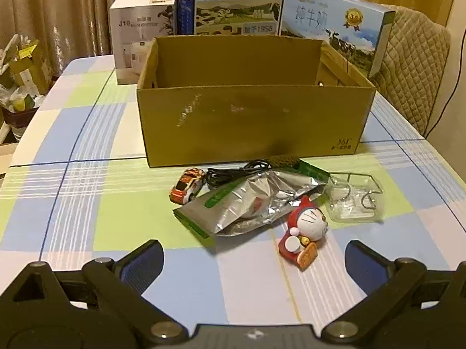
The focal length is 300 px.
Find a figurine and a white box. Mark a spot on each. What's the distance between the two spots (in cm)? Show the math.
Figurine: at (306, 221), depth ≈ 32.2 cm
White box: at (138, 19), depth ≈ 51.2 cm
Offset across the image ≈ 46.0 cm
Depth offset = 51.2 − 32.2 = 19.0 cm
Straight-line distance = √(offset across the image² + depth offset²) = √(46.0² + 19.0²) = 49.8 cm
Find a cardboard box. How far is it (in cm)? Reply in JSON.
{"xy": [217, 98], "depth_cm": 36.8}
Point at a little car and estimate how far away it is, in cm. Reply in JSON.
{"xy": [190, 183], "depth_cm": 38.3}
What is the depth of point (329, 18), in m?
0.673
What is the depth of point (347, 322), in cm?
6.1
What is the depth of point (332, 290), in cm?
30.4
